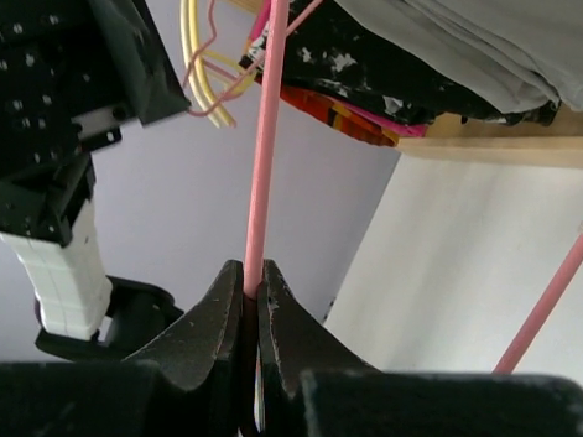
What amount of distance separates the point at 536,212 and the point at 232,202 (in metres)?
0.520

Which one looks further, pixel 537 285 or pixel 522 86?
pixel 537 285

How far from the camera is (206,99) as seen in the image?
0.498 metres

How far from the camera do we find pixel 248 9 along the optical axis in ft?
2.358

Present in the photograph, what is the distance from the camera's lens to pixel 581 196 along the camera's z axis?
0.553 metres

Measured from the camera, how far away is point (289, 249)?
97.2cm

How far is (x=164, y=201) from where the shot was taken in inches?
34.56

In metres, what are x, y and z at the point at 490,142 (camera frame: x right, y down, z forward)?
(0.262, -0.100, 0.648)

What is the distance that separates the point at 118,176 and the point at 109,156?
0.038 meters

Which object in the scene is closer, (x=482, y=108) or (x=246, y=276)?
(x=246, y=276)

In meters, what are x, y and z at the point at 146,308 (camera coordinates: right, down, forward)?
(-0.157, 0.098, 0.521)

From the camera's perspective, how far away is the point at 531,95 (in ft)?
1.462

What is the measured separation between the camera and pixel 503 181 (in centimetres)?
66.7

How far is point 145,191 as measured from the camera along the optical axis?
0.865 m

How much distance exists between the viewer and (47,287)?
0.413m

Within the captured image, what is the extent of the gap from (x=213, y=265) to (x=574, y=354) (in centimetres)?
61.2

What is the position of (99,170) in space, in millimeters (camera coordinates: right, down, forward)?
(-338, -85, 834)

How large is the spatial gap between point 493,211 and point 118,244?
24.42 inches

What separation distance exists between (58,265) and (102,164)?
496 mm

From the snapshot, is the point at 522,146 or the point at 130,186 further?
the point at 130,186

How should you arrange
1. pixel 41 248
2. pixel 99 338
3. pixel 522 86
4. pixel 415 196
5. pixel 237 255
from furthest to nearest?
pixel 237 255 → pixel 415 196 → pixel 99 338 → pixel 522 86 → pixel 41 248

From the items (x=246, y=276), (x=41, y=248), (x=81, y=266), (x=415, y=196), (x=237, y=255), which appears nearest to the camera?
(x=246, y=276)

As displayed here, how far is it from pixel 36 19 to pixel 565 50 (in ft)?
1.335
